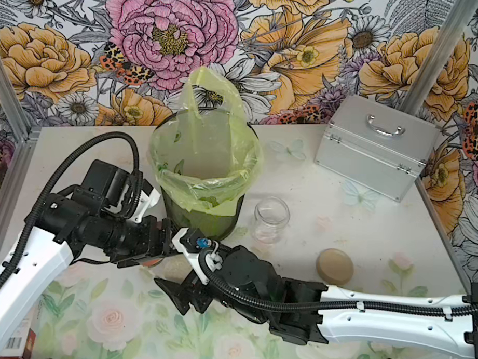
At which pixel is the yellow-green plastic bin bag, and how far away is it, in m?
(206, 154), 0.987 m
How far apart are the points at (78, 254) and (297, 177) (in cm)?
75.2
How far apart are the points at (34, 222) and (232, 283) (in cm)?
27.6
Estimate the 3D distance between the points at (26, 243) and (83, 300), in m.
0.470
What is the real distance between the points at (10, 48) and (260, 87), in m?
0.701
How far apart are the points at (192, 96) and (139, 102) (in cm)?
36.7
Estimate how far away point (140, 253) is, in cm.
63.2
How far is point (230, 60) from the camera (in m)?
1.086
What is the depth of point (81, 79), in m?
1.141
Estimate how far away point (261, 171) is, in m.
0.798
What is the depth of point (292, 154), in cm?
117.4
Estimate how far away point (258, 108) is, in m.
1.229
